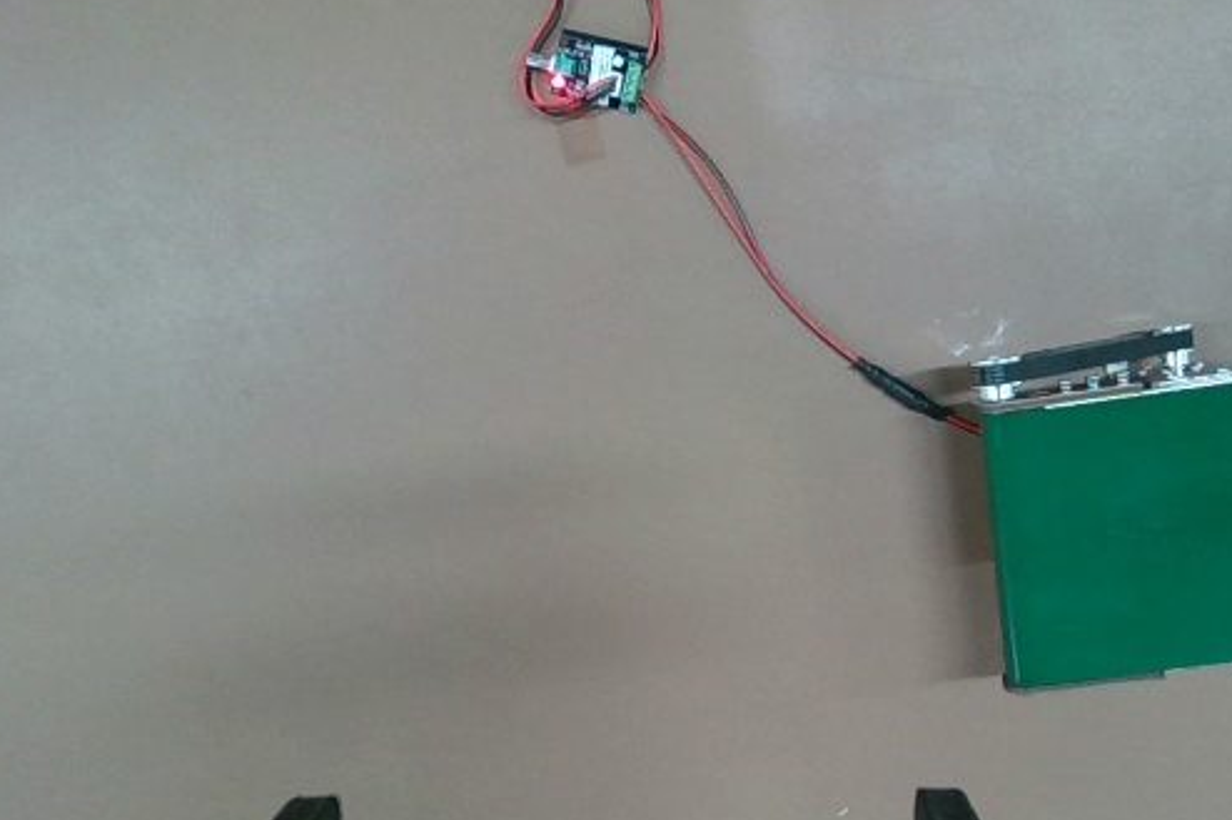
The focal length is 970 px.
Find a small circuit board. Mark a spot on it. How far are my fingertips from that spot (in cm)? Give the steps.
Where the fingertips would meet: pixel (635, 814), depth ~ 16.4 cm
Small circuit board: pixel (592, 66), depth ~ 52.6 cm
Forward = object depth - fingertip depth = 52.6 - 16.4 = 36.2 cm
Right of the fingertips ~ -4.6 cm
Down from the fingertips ~ -27.2 cm
Total distance = sqrt(forward**2 + right**2 + down**2) = sqrt(36.2**2 + (-4.6)**2 + (-27.2)**2) = 45.5 cm
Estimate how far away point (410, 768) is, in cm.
61.8
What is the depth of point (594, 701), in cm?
60.2
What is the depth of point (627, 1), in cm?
52.9
